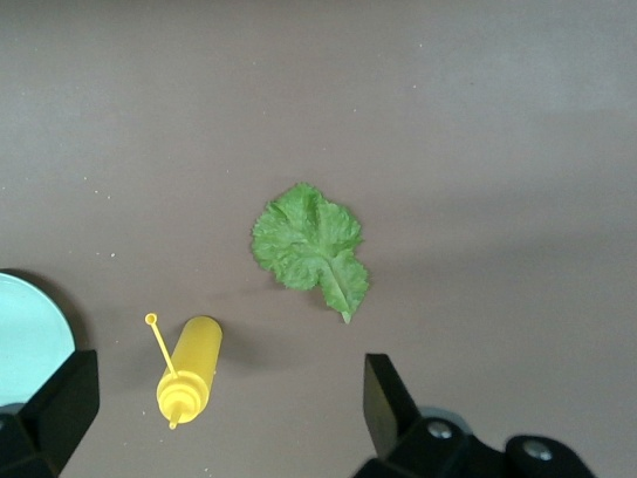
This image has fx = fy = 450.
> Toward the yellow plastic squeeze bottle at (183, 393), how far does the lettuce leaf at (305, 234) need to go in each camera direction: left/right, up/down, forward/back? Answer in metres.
left: 0.117 meters, down: 0.128 meters, back: 0.126 meters
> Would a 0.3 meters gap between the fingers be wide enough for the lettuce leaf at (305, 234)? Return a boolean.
true
